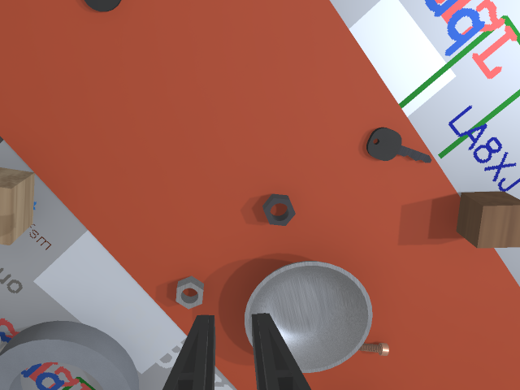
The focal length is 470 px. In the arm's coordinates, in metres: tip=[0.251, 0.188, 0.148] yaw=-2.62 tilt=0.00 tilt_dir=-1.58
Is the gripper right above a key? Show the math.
Key: pixel (391, 146)
Spot straight below the gripper: (227, 161)
Gap right in the image ≈ 0.110 m
Gap up in the image ≈ 0.006 m
Image right, in the arm's axes = (cos(yaw), sin(yaw)) = (cos(-2.62), sin(-2.62)) = (-0.867, -0.498)
Image up, in the arm's axes = (-sin(yaw), cos(yaw)) = (0.498, -0.867)
Move = gap right · image right + gap up · image up = 0.110 · (-0.867, -0.498) + 0.006 · (0.498, -0.867) = (-0.092, -0.060) m
New position = tip + move = (0.251, 0.188) + (-0.092, -0.060) = (0.159, 0.128) m
Length of the move = √((-0.092)² + (-0.060)²) = 0.110 m
Lined up (within 0.02 m)? 0.110 ≥ 0.02, so no
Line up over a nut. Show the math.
Nut: pixel (282, 218)
Spot straight below the gripper: (227, 161)
Gap right in the image ≈ 0.037 m
Gap up in the image ≈ -0.041 m
Image right, in the arm's axes = (cos(yaw), sin(yaw)) = (cos(-2.62), sin(-2.62)) = (-0.867, -0.498)
Image up, in the arm's axes = (-sin(yaw), cos(yaw)) = (0.498, -0.867)
Move = gap right · image right + gap up · image up = 0.037 · (-0.867, -0.498) + (-0.041) · (0.498, -0.867) = (-0.052, 0.017) m
New position = tip + move = (0.251, 0.188) + (-0.052, 0.017) = (0.199, 0.205) m
Length of the move = √((-0.052)² + 0.017²) = 0.055 m
Lined up already (within 0.02 m)? 0.055 ≥ 0.02, so no
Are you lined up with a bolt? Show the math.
Bolt: pixel (376, 348)
Spot straight below the gripper: (227, 161)
Gap right in the image ≈ 0.108 m
Gap up in the image ≈ -0.150 m
Image right, in the arm's axes = (cos(yaw), sin(yaw)) = (cos(-2.62), sin(-2.62)) = (-0.867, -0.498)
Image up, in the arm's axes = (-sin(yaw), cos(yaw)) = (0.498, -0.867)
Move = gap right · image right + gap up · image up = 0.108 · (-0.867, -0.498) + (-0.150) · (0.498, -0.867) = (-0.168, 0.076) m
New position = tip + move = (0.251, 0.188) + (-0.168, 0.076) = (0.083, 0.264) m
Length of the move = √((-0.168)² + 0.076²) = 0.184 m
Lined up (within 0.02 m)? 0.184 ≥ 0.02, so no
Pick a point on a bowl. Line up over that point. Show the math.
Bowl: pixel (314, 312)
Spot straight below the gripper: (227, 161)
Gap right in the image ≈ 0.060 m
Gap up in the image ≈ -0.118 m
Image right, in the arm's axes = (cos(yaw), sin(yaw)) = (cos(-2.62), sin(-2.62)) = (-0.867, -0.498)
Image up, in the arm's axes = (-sin(yaw), cos(yaw)) = (0.498, -0.867)
Move = gap right · image right + gap up · image up = 0.060 · (-0.867, -0.498) + (-0.118) · (0.498, -0.867) = (-0.111, 0.072) m
New position = tip + move = (0.251, 0.188) + (-0.111, 0.072) = (0.140, 0.260) m
Length of the move = √((-0.111)² + 0.072²) = 0.132 m
Lined up already (within 0.02 m)? 0.132 ≥ 0.02, so no
